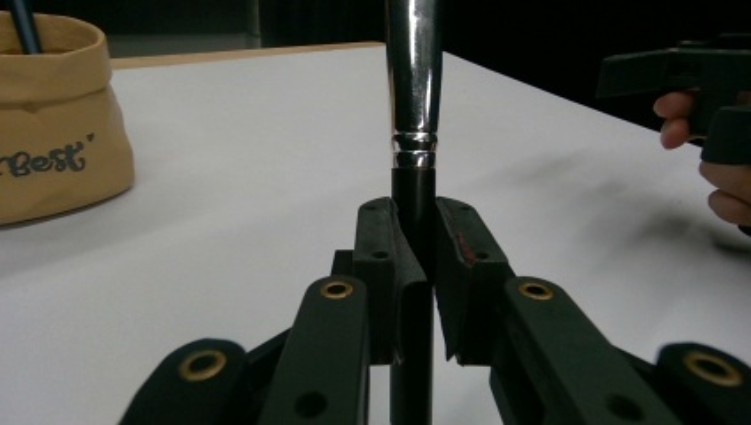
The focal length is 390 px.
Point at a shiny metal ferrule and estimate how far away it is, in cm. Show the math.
Pixel: (413, 41)
Edges: (390, 84), (440, 84)
Size in pixels = 440 − 390 = 50 px
Physical size ≈ 1.1 cm
Depth = focal length × physical size ÷ size in pixels = 390 × 1.1 ÷ 50 = 8.6 cm
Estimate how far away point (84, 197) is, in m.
0.188
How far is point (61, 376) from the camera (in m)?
0.127
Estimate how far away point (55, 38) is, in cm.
19.4
